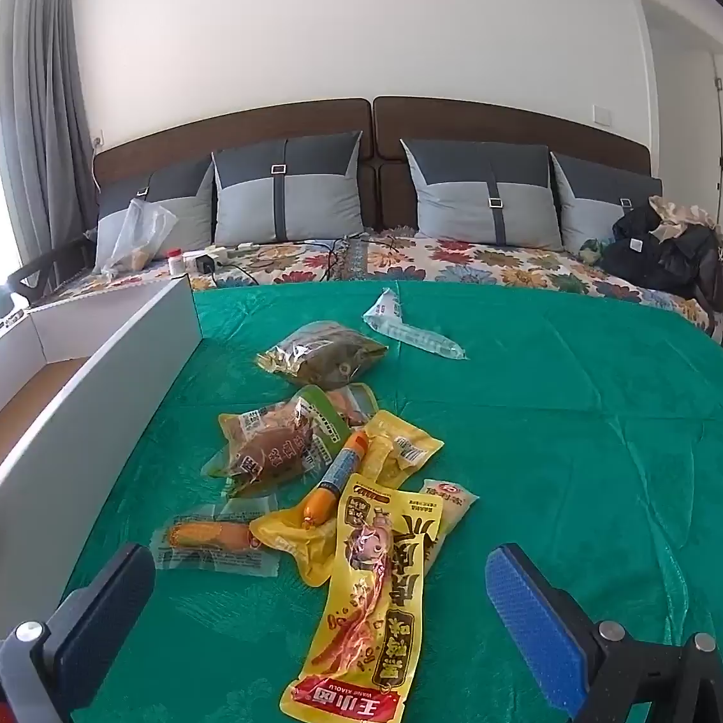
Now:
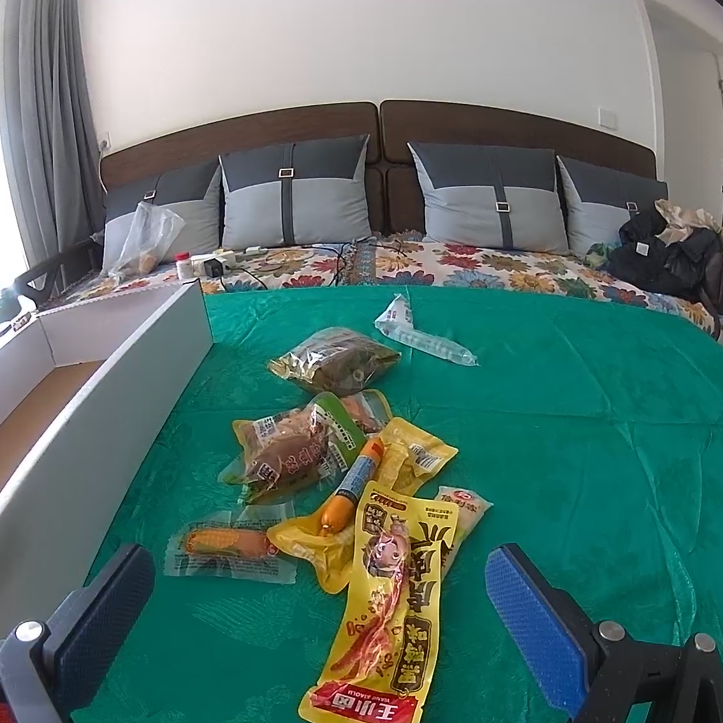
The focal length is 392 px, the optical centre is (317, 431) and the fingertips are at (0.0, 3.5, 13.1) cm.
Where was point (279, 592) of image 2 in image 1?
[262, 585]
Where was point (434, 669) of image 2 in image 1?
[417, 664]
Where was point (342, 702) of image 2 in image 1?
[323, 696]
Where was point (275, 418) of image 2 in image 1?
[261, 412]
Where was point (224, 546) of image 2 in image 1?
[207, 539]
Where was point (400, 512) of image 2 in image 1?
[384, 504]
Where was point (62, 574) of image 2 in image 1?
[47, 567]
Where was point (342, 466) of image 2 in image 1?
[326, 459]
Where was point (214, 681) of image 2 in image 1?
[197, 675]
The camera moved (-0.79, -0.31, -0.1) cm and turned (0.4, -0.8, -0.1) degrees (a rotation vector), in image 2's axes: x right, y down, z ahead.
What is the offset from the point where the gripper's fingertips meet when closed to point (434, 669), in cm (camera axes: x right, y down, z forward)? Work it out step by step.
Match in image 1: (417, 664)
Lens distortion: too large to triangulate
Estimated depth ≈ 17.6 cm
Right of the camera ≈ 6.3 cm
Down from the camera ≈ 12.8 cm
From the fingertips = (right, down, depth) - fingertips = (6.3, 12.8, 17.6) - (0.0, 3.5, 13.1) = (6.3, 9.3, 4.5) cm
Would the fingertips close on that exact spot? no
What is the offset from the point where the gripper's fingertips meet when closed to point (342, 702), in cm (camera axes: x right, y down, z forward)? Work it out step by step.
Match in image 1: (323, 696)
Lens distortion: too large to triangulate
Estimated depth ≈ 16.9 cm
Right of the camera ≈ 1.3 cm
Down from the camera ≈ 14.1 cm
From the fingertips = (right, down, depth) - fingertips = (1.3, 14.1, 16.9) - (0.0, 3.5, 13.1) = (1.3, 10.6, 3.8) cm
Would the fingertips close on that exact spot? no
